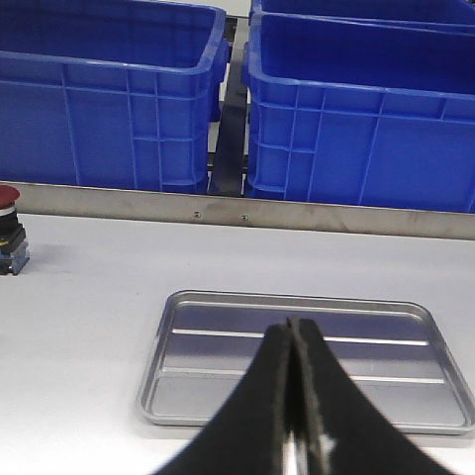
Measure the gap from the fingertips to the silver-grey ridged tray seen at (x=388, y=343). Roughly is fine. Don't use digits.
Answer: Thirty-two centimetres
